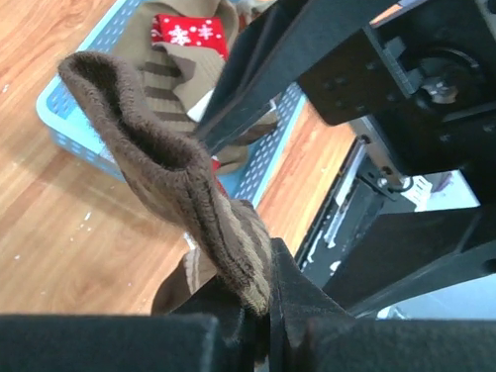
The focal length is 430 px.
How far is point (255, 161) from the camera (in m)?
0.474
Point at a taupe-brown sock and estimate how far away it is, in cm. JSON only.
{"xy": [162, 155], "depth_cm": 8.1}
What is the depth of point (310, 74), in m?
0.187
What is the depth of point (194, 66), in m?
0.448
